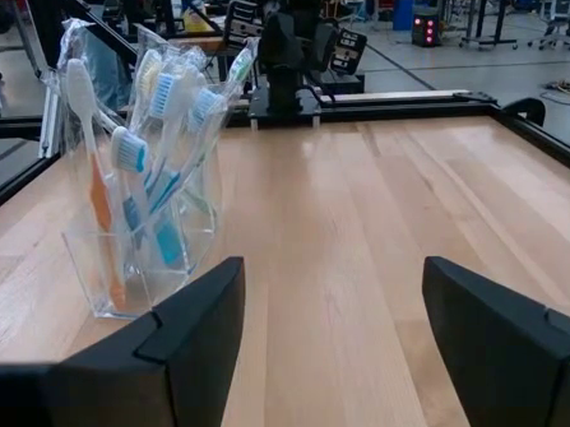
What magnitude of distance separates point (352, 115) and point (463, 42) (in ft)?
19.497

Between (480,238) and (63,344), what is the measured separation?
361 millimetres

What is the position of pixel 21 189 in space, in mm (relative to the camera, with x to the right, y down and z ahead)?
(-348, -32, 555)

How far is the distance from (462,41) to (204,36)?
16.542 feet

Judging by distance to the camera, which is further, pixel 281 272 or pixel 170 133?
pixel 281 272

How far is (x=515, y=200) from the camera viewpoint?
0.444 m

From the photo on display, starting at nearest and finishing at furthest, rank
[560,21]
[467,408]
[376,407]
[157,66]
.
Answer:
1. [467,408]
2. [376,407]
3. [157,66]
4. [560,21]

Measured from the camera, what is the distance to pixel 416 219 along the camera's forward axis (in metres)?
0.422

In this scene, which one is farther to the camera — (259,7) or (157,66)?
(259,7)

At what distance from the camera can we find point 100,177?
0.254 m

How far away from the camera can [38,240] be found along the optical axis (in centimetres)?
43.1

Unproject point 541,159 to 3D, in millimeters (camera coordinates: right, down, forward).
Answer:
(342, -71, 533)

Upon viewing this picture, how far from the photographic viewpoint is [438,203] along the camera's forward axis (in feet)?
1.471

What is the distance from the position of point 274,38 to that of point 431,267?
484 mm

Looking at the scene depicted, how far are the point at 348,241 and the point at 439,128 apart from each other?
36.4cm

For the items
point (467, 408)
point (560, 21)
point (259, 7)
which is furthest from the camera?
point (560, 21)

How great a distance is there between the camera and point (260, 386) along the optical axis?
262 millimetres

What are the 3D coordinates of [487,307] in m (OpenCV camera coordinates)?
(0.038, 0.017, 0.075)

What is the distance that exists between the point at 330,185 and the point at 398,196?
8.2 cm

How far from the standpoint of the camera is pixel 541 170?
50.7 centimetres

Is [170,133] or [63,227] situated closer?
[170,133]

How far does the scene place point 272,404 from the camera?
0.823 feet

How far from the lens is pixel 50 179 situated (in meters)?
0.568
